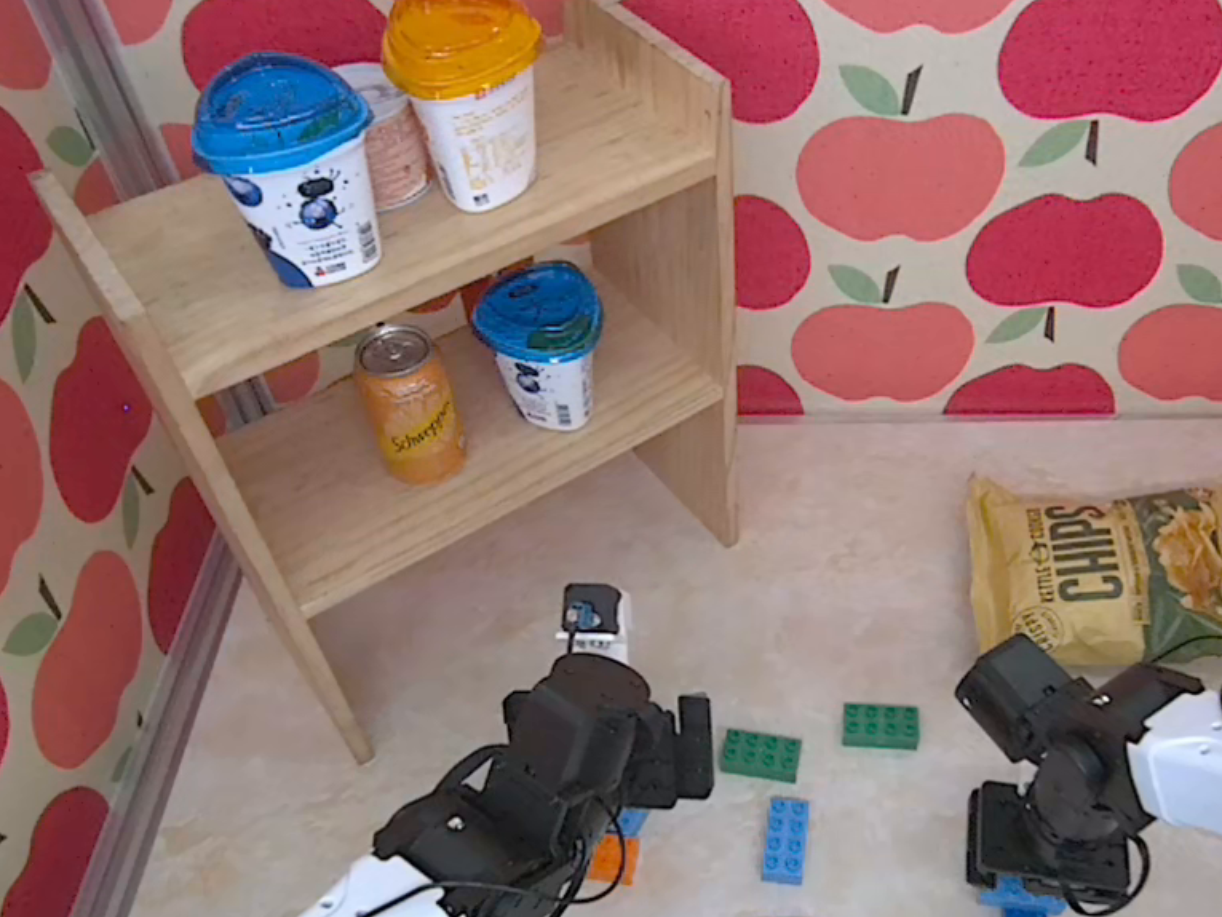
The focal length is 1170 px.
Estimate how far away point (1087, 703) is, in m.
0.673
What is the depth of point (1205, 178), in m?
1.054
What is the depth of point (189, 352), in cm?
67.7
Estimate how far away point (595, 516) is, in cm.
116.0
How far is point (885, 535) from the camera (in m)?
1.152
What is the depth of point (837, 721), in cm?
100.2
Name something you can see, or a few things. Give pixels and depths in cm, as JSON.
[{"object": "yellow chips bag", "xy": [1110, 580], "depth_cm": 100.8}, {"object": "orange lid yogurt cup", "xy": [484, 162], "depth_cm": 72.9}, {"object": "orange soda can", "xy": [420, 433], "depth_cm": 84.8}, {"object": "pink yogurt cup behind", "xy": [400, 168], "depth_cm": 74.8}, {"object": "wooden two-tier shelf", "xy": [641, 149], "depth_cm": 80.7}]
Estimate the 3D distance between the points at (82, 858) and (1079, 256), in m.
1.038
